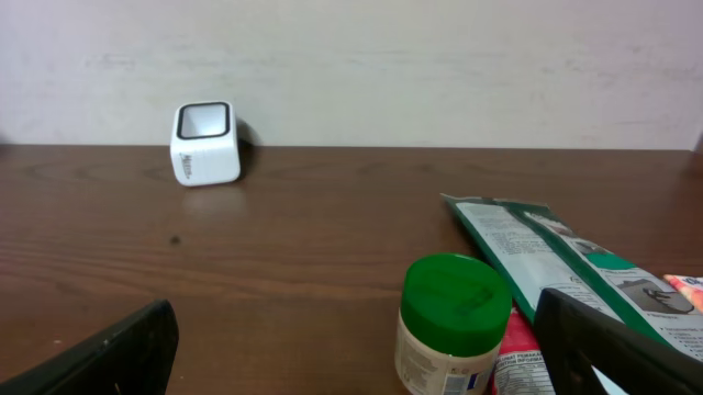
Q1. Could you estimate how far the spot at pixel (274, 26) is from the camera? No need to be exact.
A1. Around 20 inches.

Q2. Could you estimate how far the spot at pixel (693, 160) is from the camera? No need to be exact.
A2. Around 22 inches.

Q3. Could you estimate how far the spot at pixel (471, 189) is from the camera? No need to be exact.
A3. Around 19 inches.

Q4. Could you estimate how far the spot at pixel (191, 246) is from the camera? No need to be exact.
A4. Around 15 inches.

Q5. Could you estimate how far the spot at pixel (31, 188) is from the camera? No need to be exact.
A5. Around 20 inches.

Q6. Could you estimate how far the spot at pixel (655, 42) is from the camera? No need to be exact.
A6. Around 20 inches.

